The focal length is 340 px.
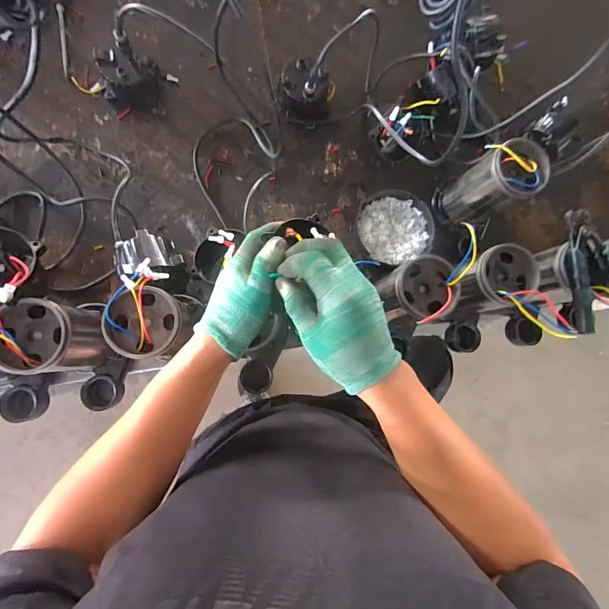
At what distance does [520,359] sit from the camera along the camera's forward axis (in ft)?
4.645

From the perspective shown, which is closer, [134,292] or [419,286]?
[134,292]

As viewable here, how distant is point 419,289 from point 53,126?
69.0cm

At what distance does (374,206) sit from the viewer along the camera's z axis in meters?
0.649

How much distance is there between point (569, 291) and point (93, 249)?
76.7cm

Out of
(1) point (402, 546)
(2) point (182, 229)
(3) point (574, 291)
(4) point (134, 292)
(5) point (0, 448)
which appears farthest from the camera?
(5) point (0, 448)

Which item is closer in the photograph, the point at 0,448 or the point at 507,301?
the point at 507,301

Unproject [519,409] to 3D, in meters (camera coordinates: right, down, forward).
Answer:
(0.916, 0.444, 1.443)

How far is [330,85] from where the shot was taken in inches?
26.39

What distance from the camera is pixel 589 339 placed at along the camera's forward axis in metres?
1.560

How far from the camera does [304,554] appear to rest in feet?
0.763

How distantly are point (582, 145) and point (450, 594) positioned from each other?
2.660 ft

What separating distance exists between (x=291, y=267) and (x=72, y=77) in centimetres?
62.5

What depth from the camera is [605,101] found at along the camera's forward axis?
0.753m

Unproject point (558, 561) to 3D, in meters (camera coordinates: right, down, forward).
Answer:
(0.217, 0.219, 0.290)

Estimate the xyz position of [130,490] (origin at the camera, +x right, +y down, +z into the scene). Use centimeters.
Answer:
(-16.1, 17.2, 31.3)

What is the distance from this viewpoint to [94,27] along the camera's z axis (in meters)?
0.635

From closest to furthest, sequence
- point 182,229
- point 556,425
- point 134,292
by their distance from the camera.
point 134,292, point 182,229, point 556,425

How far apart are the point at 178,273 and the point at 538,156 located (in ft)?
1.905

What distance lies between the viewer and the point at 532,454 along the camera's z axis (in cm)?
142.9

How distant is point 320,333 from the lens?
30.1 cm

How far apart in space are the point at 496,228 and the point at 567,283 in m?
0.249
